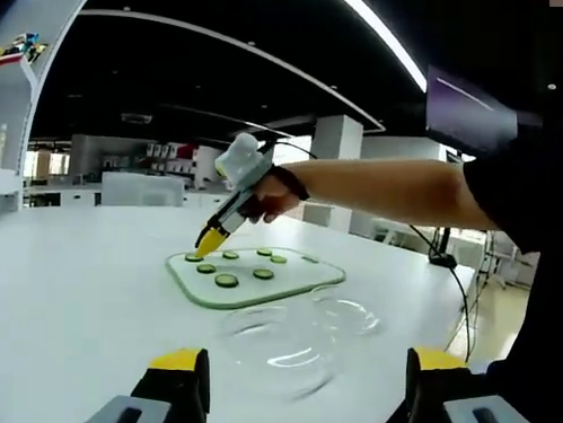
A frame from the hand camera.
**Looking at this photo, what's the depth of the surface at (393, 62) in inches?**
~96.5 inches.

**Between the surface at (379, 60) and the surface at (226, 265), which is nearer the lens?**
The surface at (226, 265).

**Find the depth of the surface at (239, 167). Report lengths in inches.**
~14.0 inches.

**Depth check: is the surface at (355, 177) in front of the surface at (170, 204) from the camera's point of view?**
Yes.

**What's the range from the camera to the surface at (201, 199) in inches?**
~101.1 inches.

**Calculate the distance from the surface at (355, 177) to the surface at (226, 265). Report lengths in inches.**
~9.8 inches.

